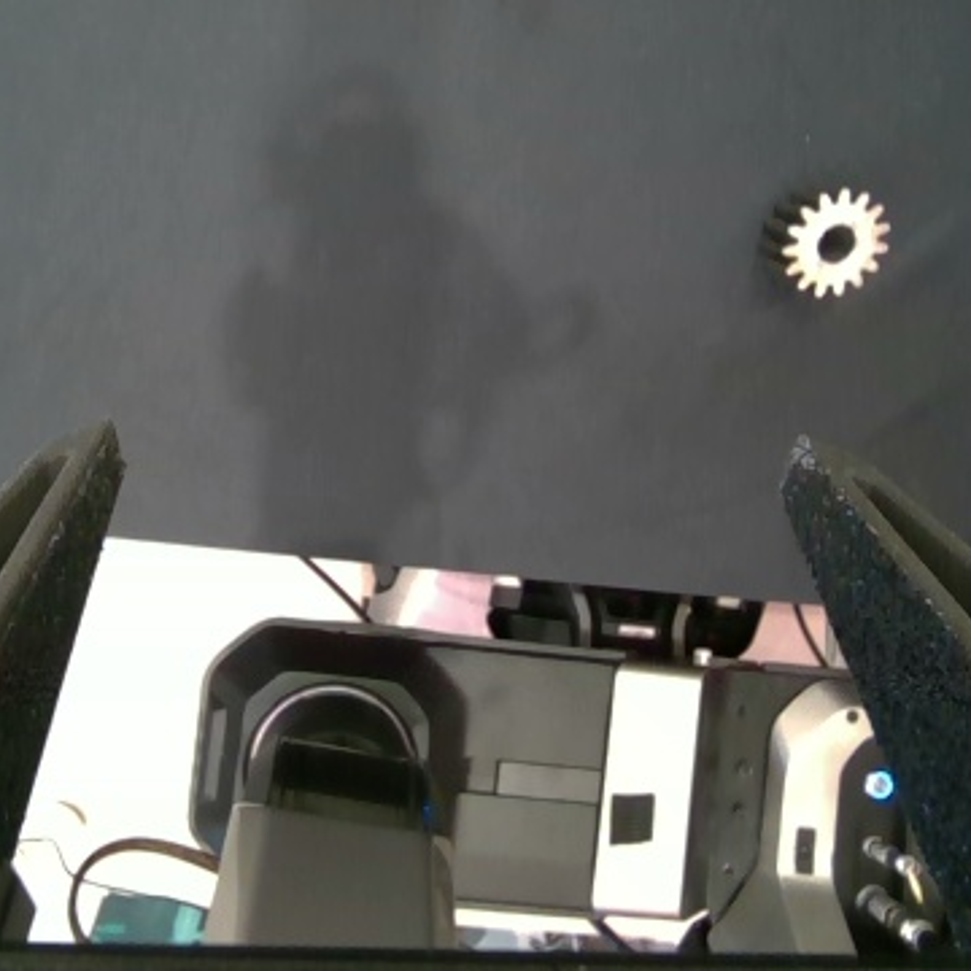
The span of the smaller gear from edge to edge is four centimetres.
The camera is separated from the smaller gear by thirty-four centimetres.
